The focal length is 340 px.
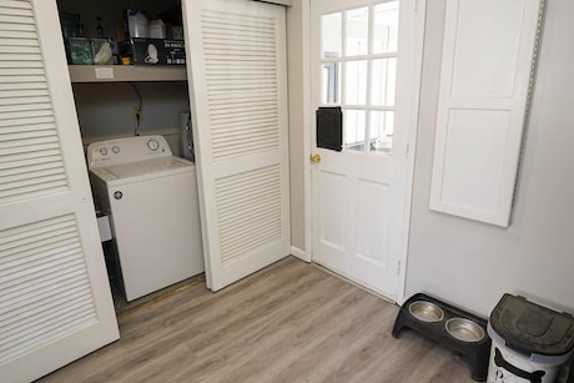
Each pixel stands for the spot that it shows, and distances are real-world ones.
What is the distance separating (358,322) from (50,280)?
5.75ft

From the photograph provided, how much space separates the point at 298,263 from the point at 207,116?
4.69ft

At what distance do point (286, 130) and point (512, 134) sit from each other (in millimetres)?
1563

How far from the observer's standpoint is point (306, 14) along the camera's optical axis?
2317 millimetres

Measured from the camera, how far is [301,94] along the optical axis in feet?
8.24

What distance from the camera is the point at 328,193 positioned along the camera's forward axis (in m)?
2.56

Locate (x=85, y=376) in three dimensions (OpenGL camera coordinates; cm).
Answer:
(-107, -98, -183)

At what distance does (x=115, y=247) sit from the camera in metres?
2.26

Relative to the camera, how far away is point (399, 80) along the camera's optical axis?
1.93 m

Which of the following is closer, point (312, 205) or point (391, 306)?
point (391, 306)

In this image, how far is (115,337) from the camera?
2035 millimetres

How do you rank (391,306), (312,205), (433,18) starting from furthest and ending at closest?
(312,205), (391,306), (433,18)

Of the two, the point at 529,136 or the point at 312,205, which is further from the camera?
the point at 312,205

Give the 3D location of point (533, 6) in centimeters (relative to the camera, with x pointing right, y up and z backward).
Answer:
(106, 79, -141)

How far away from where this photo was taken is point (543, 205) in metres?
1.57

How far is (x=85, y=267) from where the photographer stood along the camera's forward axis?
6.09 feet

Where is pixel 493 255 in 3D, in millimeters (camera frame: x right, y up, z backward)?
(1100, -336, -1787)

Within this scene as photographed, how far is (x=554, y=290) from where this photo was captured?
1.61 metres

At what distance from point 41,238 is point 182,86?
1.76m

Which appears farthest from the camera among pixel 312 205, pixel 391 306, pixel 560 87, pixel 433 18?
pixel 312 205

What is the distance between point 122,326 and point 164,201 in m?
0.83

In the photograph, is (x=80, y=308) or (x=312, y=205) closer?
(x=80, y=308)

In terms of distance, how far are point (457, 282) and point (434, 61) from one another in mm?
1263
